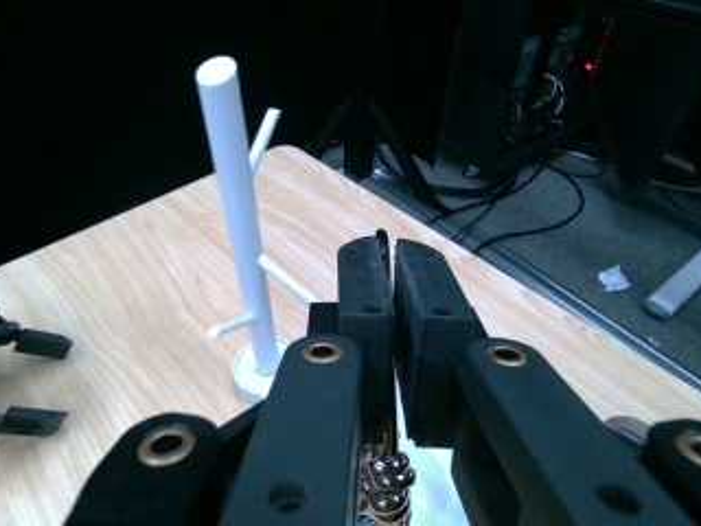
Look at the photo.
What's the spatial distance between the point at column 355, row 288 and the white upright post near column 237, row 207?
Roughly 0.208 meters

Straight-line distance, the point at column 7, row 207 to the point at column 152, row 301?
Roughly 0.792 meters

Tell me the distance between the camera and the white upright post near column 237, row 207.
Roughly 0.281 meters

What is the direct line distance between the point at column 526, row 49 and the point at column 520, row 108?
Roughly 0.201 meters

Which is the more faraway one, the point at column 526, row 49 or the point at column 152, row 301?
The point at column 526, row 49

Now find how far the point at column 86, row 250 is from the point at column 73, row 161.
Roughly 0.671 meters

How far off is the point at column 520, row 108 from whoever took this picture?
Roughly 1.619 meters

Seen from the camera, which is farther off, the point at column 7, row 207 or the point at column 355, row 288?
The point at column 7, row 207

